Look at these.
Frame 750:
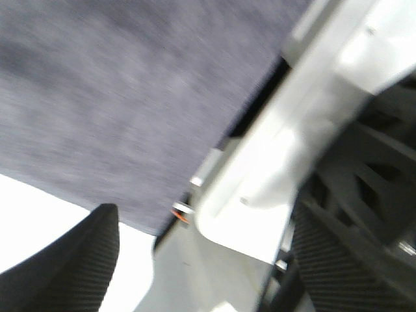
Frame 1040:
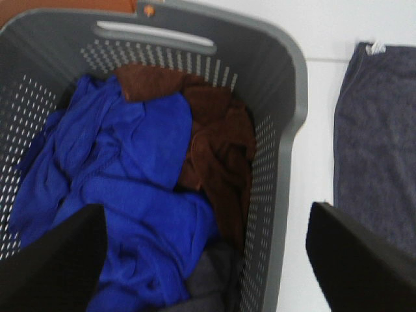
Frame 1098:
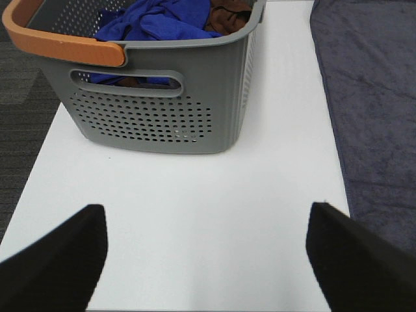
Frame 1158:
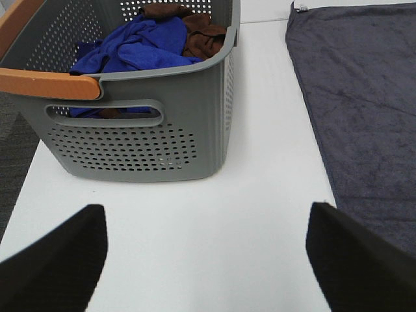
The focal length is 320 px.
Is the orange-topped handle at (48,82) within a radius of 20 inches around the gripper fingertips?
yes
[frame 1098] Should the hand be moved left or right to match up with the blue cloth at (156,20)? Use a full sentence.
In the photo, the blue cloth at (156,20) is found to the left of the gripper.
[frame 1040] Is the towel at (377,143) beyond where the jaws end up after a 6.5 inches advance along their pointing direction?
yes
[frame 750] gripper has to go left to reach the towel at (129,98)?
yes
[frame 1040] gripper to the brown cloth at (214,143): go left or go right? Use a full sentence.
The lateral correction needed for the brown cloth at (214,143) is to the right.
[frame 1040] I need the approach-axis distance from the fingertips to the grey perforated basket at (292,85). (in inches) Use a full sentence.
Moving straight along its axis, the tool tip reaches the level of the grey perforated basket at (292,85) after 5.7 inches.
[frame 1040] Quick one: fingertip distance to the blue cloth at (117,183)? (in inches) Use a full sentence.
The blue cloth at (117,183) lies roughly 9.0 inches from the fingertips.
